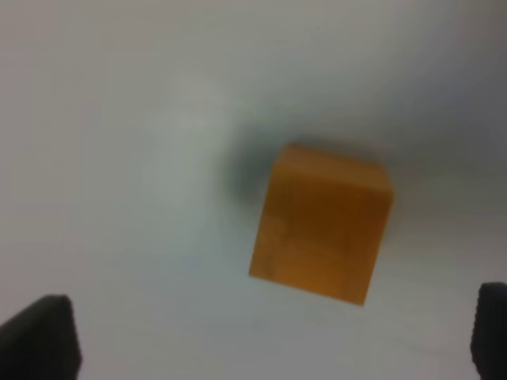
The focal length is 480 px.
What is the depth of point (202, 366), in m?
0.215
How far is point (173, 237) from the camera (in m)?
0.204
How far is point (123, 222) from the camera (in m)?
0.206
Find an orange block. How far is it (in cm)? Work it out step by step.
Location: (329, 201)
Opposite edges: (265, 207), (380, 238)
Apparent span = √((380 - 265)² + (238 - 207)²) = 119 px
True span ≈ 3.7 cm
Depth = focal length · true span / apparent span = 480 · 3.7 / 119 = 14.9 cm
